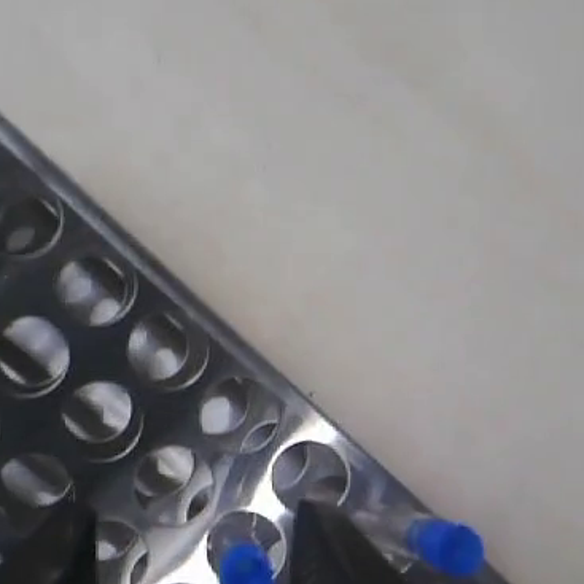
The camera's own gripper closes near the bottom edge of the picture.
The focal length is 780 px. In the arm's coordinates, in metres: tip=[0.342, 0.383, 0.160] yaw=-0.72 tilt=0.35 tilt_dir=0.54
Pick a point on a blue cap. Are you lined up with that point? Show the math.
Blue cap: at (244, 568)
Spot straight below the gripper: (155, 461)
Error right in the image ≈ 0.019 m
Error up in the image ≈ -0.020 m
Image right, in the arm's axes = (cos(yaw), sin(yaw)) = (cos(-0.72), sin(-0.72)) = (0.752, -0.659)
Image up, in the arm's axes = (-sin(yaw), cos(yaw)) = (0.659, 0.752)
Move = error right × image right + error up × image up = 0.019 × (0.752, -0.659) + (-0.020) × (0.659, 0.752) = (0.001, -0.028) m
Goal = tip + move = (0.342, 0.383) + (0.001, -0.028) = (0.343, 0.355) m
Length of the move = √(0.001² + (-0.028)²) = 0.028 m
Lined up (within 0.02 m)? 0.028 ≥ 0.02, so no
